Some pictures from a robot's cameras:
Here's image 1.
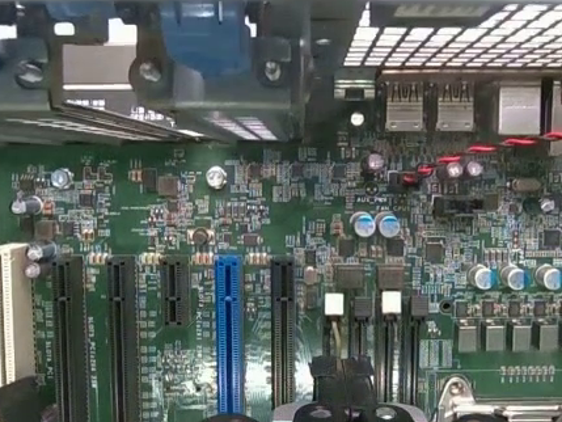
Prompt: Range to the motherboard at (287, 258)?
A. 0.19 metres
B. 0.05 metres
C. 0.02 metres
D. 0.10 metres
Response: A. 0.19 metres

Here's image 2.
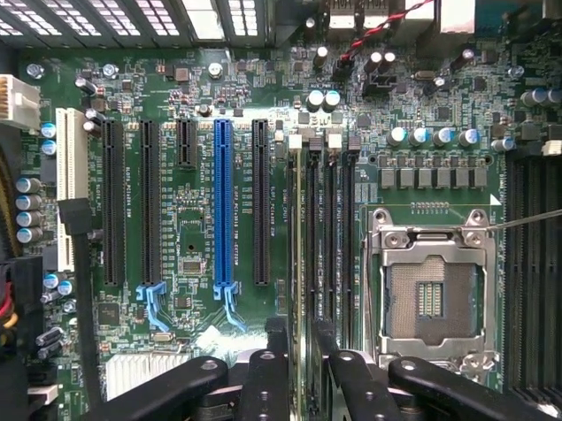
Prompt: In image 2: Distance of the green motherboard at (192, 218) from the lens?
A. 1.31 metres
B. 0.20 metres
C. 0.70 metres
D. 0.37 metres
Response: B. 0.20 metres

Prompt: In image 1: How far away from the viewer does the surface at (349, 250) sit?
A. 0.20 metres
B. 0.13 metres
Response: A. 0.20 metres

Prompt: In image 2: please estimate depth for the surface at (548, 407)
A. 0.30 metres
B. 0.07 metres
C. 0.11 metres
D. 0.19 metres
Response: D. 0.19 metres

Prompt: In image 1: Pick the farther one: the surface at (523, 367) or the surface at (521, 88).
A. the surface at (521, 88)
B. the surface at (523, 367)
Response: B. the surface at (523, 367)

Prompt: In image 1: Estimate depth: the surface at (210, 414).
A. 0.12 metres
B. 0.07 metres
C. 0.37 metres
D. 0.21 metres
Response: D. 0.21 metres

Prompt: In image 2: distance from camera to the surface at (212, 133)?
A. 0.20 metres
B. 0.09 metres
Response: A. 0.20 metres

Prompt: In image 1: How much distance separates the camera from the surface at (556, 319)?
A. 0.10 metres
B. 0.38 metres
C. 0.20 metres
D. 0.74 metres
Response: C. 0.20 metres

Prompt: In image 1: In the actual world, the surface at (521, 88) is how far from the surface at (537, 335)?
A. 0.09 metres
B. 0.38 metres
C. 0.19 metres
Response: A. 0.09 metres

